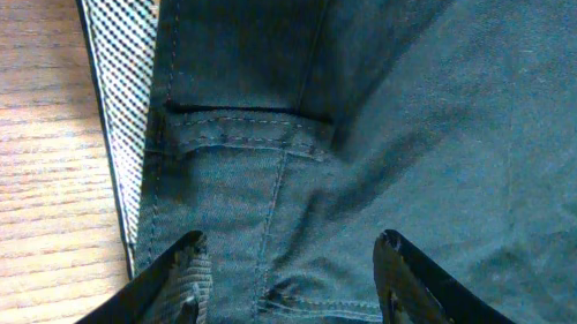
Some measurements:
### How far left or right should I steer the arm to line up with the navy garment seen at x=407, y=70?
1.5 in right

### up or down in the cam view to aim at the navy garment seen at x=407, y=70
up

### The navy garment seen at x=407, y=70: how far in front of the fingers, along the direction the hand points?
about 1.8 in

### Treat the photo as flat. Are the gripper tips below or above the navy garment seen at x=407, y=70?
below

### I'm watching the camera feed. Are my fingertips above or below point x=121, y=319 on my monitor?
above

